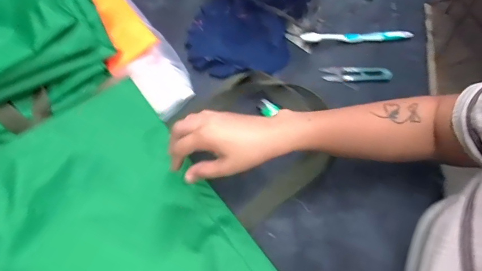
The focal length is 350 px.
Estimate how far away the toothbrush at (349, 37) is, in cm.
58.0
